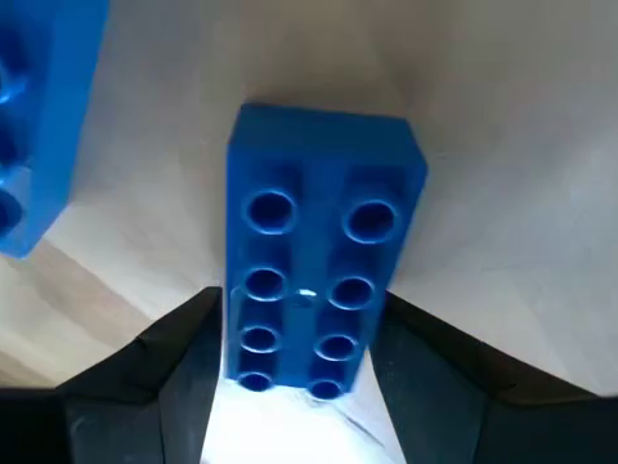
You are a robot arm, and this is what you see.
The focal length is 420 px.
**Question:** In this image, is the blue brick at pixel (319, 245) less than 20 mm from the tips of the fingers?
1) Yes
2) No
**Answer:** 2

